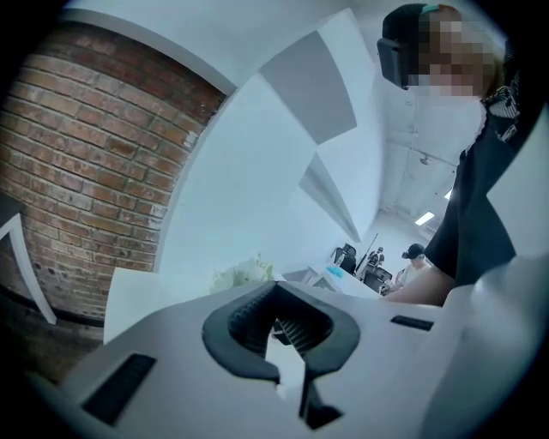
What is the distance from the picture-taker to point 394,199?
3.163 meters

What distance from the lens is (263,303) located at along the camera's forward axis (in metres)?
0.088

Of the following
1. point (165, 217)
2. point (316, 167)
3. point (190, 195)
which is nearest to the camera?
point (190, 195)

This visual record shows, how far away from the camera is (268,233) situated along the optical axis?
0.597m

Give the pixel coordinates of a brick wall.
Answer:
(76, 172)

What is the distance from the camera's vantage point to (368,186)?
5.420ft

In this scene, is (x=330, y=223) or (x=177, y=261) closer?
(x=177, y=261)

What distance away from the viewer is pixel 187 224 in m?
0.354

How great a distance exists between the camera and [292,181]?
553mm

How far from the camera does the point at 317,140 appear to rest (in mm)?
522

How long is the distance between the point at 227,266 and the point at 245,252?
99 millimetres

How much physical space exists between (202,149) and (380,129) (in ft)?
6.811

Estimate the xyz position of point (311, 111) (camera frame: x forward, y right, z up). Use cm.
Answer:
(39.2, 14.2, 40.1)

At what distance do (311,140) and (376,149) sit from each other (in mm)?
1534

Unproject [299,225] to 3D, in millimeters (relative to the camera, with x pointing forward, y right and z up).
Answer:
(1127, 230, -66)

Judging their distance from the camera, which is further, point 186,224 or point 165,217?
point 165,217

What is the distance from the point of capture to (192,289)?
43.3 cm

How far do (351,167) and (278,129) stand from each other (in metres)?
0.877
